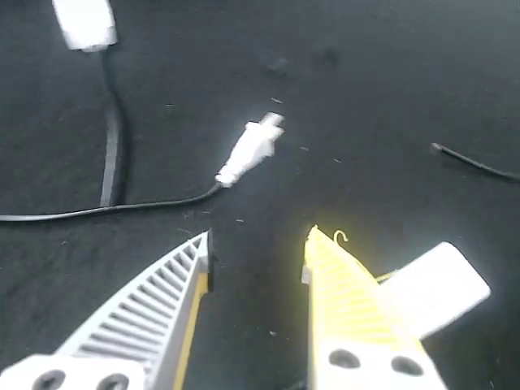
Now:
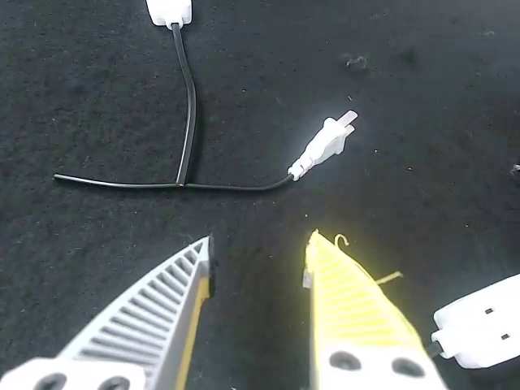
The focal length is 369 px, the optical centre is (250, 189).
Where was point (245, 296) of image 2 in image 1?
hidden
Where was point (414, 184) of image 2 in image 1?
[344, 175]
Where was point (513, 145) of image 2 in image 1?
[435, 125]
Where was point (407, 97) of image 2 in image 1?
[331, 93]
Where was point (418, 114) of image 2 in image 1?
[342, 108]
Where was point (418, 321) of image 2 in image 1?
hidden
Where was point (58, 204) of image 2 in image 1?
out of view
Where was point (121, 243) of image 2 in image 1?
[50, 276]
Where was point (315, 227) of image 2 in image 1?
[251, 230]
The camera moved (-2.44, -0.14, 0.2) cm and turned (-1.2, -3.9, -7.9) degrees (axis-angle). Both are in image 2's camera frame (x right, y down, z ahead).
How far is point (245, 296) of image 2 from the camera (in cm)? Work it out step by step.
In image 1: hidden, so can't triangulate
Depth by eye: about 17.8 cm
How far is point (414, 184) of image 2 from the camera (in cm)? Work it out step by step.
In image 1: (344, 175)
Lens distortion: small
With the camera's turn undone = (344, 175) rotated by (1.2, 3.9, 7.9) degrees = (373, 182)
Shift in x = 373 - 414 = -41 px
Pixels from centre = 373 - 250 = 123 px
Depth = (focal length * move right - pixels from centre * move ahead) / shift = (369 * (-2.44) - 123 * 0.2) / (-41) = (-900.36 - 24.6) / (-41) = -924.96 / (-41) = 22.6 cm
